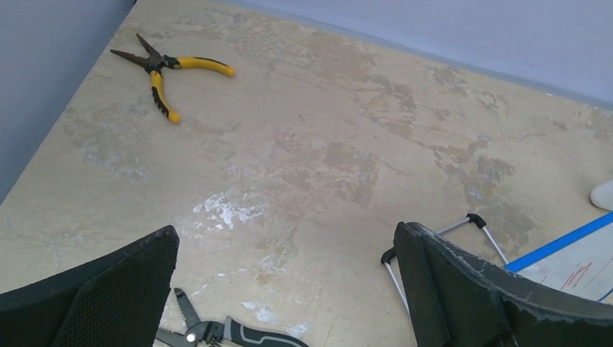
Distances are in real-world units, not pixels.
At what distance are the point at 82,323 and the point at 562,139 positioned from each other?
2.220ft

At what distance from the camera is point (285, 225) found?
41.8cm

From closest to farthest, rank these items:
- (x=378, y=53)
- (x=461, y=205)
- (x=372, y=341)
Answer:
(x=372, y=341), (x=461, y=205), (x=378, y=53)

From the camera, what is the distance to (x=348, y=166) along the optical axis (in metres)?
0.471

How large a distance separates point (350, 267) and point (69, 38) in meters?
0.438

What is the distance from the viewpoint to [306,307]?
14.91 inches

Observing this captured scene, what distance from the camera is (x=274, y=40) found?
0.558 meters

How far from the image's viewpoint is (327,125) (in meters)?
0.497

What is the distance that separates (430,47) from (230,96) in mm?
363

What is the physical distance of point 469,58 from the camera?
2.058 feet

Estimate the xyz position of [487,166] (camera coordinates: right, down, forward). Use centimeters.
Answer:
(25.9, -1.0, 51.3)

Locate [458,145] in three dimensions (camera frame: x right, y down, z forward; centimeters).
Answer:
(22.0, -4.1, 52.2)

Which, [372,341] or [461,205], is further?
[461,205]

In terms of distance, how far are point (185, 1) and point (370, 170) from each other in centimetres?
39.2

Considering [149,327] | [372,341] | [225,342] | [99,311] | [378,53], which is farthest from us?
[378,53]

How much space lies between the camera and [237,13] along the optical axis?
0.572 metres

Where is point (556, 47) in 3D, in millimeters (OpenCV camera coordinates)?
(414, -208, 586)

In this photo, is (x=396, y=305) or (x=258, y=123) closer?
(x=396, y=305)

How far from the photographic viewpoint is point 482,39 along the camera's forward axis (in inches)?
23.55

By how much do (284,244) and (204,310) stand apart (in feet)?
0.344

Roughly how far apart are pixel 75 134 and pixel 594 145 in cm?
75.2

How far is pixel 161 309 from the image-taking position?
115mm

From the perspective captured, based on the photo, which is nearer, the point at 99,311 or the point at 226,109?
the point at 99,311
